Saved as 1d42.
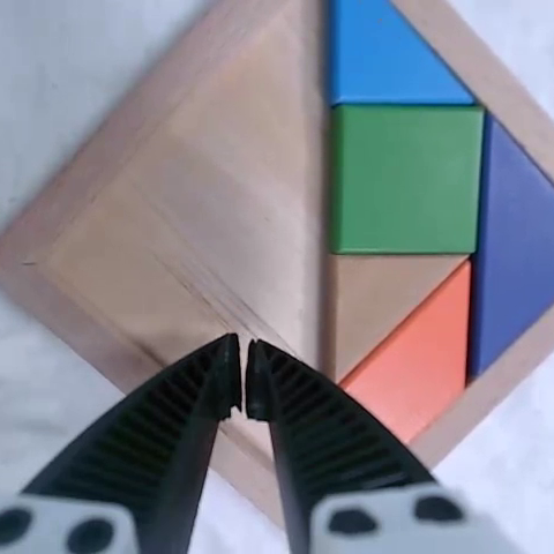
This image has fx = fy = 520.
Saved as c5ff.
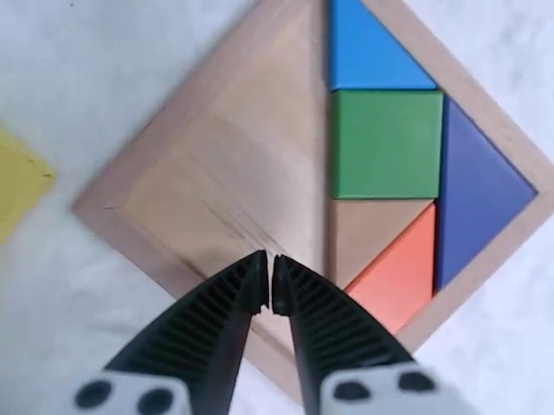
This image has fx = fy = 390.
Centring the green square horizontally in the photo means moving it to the left.
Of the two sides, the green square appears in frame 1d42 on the right.
